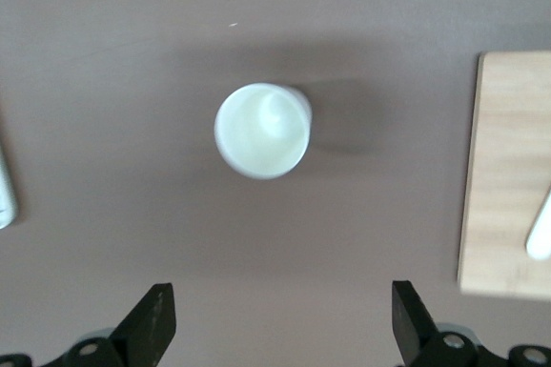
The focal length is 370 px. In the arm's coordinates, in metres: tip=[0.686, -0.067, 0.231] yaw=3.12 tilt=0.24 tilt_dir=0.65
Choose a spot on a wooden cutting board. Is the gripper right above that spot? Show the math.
Wooden cutting board: pixel (528, 91)
Spot straight below the gripper: (335, 156)
Error right in the image ≈ 0.170 m
Error up in the image ≈ 0.068 m
Image right, in the arm's axes = (cos(yaw), sin(yaw)) = (cos(3.12), sin(3.12)) = (-1.000, 0.022)
Image up, in the arm's axes = (-sin(yaw), cos(yaw)) = (-0.022, -1.000)
Move = error right × image right + error up × image up = 0.170 × (-1.000, 0.022) + 0.068 × (-0.022, -1.000) = (-0.171, -0.064) m
Target = tip + move = (0.686, -0.067) + (-0.171, -0.064) = (0.515, -0.131) m
Length of the move = √((-0.171)² + (-0.064)²) = 0.183 m
Lined up (within 0.02 m)? 0.183 ≥ 0.02, so no
